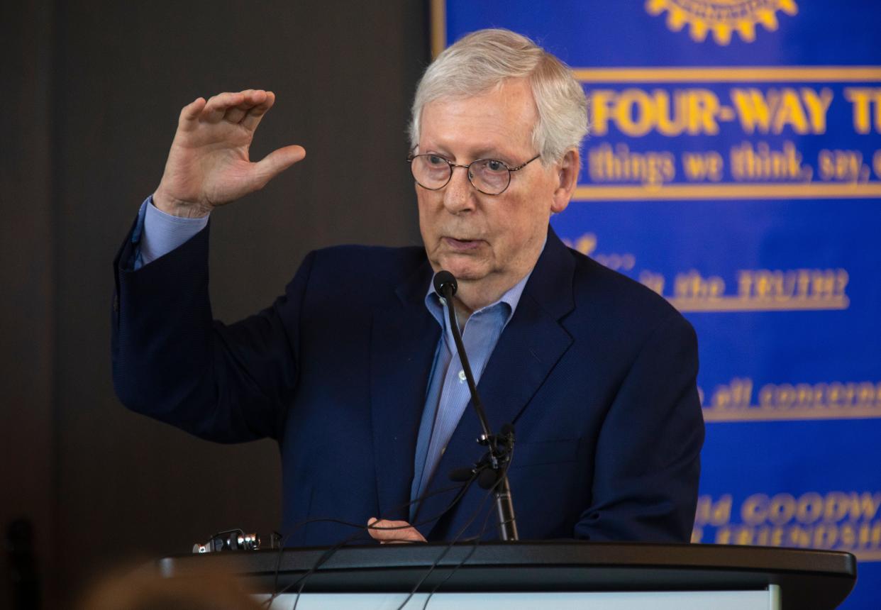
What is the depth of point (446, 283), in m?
5.900
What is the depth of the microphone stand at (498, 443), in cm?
575.3
